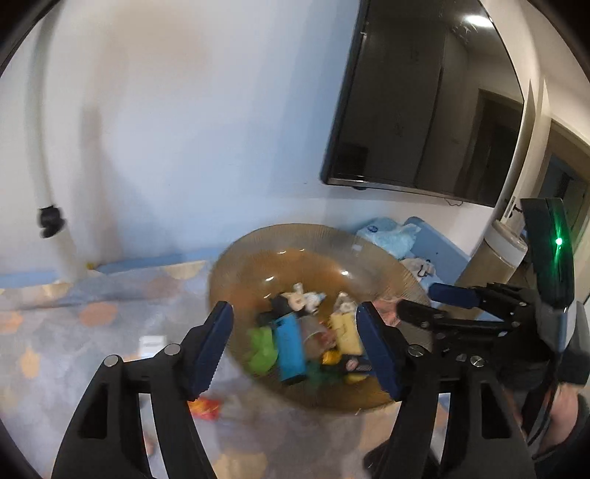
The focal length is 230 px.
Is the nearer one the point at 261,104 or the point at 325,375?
the point at 325,375

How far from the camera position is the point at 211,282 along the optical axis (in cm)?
21.3

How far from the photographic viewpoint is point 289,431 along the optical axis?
16.2 cm

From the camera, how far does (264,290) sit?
11.14 inches

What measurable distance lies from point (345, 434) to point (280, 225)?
27.6 cm

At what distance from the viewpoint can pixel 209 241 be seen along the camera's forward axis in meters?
0.35

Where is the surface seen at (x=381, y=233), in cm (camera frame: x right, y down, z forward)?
(17.1, -2.5, 41.2)

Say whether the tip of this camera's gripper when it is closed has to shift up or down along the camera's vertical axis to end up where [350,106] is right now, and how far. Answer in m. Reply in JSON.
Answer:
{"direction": "up", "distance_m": 0.186}

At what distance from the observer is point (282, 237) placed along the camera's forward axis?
0.32 metres

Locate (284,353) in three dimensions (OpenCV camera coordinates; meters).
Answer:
(-0.007, 0.104, 0.204)

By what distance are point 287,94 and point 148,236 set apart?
0.29m

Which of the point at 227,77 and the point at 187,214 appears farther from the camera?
the point at 187,214

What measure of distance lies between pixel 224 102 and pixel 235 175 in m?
0.11

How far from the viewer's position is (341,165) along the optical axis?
24.8 centimetres

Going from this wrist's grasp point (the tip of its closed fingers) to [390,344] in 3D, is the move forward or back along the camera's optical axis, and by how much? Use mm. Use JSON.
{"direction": "back", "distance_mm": 52}

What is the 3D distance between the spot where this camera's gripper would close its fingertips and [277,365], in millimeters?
104

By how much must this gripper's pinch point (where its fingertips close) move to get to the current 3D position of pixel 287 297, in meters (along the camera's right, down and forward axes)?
(-0.006, 0.025, 0.130)

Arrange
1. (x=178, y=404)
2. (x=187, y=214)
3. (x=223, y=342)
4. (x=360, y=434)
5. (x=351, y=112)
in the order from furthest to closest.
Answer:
(x=187, y=214), (x=351, y=112), (x=360, y=434), (x=223, y=342), (x=178, y=404)

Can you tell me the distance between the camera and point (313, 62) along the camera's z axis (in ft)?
0.79

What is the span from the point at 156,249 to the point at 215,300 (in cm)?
18.2

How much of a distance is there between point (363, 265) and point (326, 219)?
0.442 ft

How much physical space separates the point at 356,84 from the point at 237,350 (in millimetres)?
293

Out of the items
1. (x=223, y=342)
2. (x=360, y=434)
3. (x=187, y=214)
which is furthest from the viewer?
(x=187, y=214)

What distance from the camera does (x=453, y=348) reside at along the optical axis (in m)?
0.10

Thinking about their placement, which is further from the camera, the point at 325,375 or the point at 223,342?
the point at 325,375

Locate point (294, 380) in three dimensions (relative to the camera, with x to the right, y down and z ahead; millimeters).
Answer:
(2, 122, 181)

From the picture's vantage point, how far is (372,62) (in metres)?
0.18
